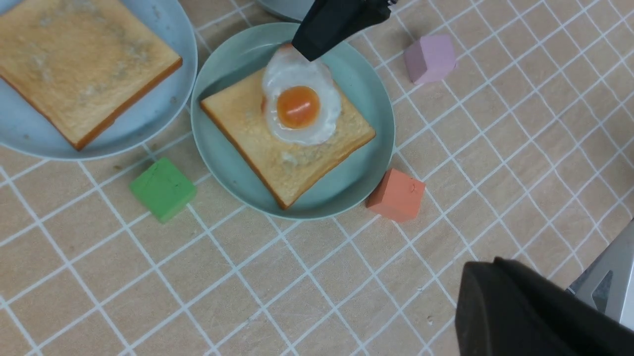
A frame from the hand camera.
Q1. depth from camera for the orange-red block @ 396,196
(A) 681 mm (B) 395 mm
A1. (B)

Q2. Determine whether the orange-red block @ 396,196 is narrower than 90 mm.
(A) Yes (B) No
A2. (A)

